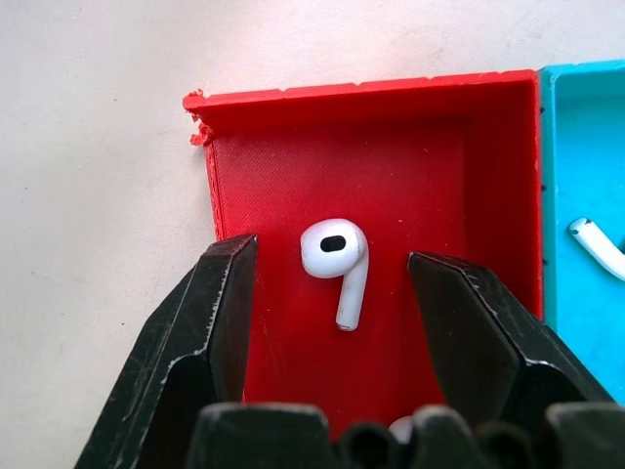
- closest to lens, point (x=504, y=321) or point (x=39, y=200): point (x=504, y=321)
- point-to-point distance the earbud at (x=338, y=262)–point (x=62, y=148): 8.4 centimetres
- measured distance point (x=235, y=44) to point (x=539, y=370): 10.6 centimetres
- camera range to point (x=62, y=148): 10.9 centimetres
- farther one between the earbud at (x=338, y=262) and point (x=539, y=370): the earbud at (x=338, y=262)
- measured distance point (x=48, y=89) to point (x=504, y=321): 12.9 centimetres
